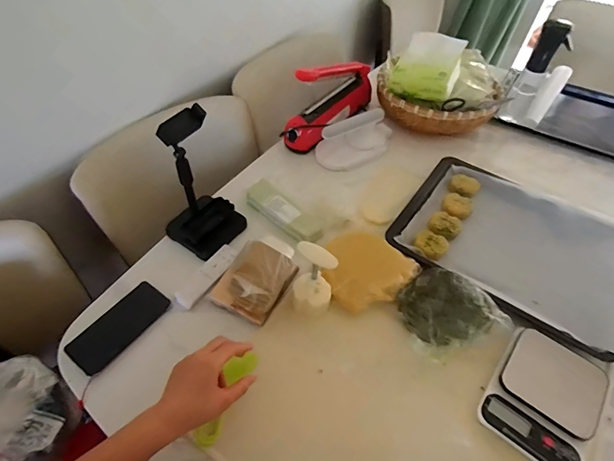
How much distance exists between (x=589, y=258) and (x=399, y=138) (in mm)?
469

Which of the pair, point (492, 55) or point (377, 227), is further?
point (492, 55)

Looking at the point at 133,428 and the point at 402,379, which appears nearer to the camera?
the point at 133,428

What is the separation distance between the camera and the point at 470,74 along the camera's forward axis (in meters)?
0.969

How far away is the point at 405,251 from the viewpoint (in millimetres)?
693

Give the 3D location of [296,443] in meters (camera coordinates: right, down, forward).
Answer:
(-0.017, 0.303, 0.525)

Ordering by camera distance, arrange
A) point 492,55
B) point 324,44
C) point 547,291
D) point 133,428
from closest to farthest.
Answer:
1. point 133,428
2. point 547,291
3. point 324,44
4. point 492,55

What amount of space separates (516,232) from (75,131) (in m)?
0.874

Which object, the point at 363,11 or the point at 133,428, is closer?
the point at 133,428

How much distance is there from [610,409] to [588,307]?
16.0 cm

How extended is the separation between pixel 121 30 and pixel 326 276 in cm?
55.8

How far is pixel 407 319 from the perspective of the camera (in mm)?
591

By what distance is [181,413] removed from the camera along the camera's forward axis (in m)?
0.433

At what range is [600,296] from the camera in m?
0.658

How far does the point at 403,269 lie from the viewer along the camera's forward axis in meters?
0.656

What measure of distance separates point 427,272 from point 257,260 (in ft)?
0.958

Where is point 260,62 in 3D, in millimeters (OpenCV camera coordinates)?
(-127, -454, 992)

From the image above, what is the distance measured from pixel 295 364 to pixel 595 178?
82.2cm

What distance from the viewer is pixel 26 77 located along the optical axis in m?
0.501

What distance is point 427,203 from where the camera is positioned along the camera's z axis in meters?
0.787

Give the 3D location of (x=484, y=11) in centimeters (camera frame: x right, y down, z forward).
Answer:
(75.7, -93.8, 164.2)

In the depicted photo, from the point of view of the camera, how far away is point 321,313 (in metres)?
0.602

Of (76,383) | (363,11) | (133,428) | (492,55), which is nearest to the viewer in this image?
(133,428)
